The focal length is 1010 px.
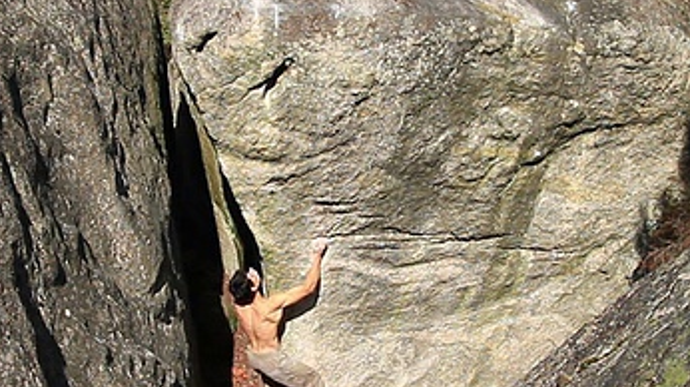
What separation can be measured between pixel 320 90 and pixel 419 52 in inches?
26.9

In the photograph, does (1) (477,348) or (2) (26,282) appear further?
(1) (477,348)

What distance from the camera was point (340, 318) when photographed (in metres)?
7.35

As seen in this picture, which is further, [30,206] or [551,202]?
[551,202]

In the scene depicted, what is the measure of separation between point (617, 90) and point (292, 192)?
2.39 m

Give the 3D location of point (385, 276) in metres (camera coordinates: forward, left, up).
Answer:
(7.26, -0.29, -0.59)

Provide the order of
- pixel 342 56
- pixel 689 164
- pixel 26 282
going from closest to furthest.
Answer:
pixel 26 282
pixel 342 56
pixel 689 164

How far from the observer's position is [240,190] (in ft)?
22.1

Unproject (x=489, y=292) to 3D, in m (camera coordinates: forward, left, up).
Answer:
(7.58, -1.08, -0.74)

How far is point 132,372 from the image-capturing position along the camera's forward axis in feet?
16.5

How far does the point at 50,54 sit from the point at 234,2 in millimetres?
1328

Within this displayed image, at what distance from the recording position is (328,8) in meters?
6.34

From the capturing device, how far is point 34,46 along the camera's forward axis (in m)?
5.24

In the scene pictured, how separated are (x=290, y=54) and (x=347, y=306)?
202 centimetres

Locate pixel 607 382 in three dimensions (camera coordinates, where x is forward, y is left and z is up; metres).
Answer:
(3.43, -0.88, -0.63)

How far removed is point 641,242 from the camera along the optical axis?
7720 millimetres

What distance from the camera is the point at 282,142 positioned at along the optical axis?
6484 mm

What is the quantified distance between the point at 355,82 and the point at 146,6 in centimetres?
188

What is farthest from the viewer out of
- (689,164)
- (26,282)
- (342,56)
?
(689,164)

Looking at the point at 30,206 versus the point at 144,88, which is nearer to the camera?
the point at 30,206

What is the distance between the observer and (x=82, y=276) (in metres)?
4.94

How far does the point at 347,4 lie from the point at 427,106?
844 mm

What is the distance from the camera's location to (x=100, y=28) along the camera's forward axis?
609 centimetres
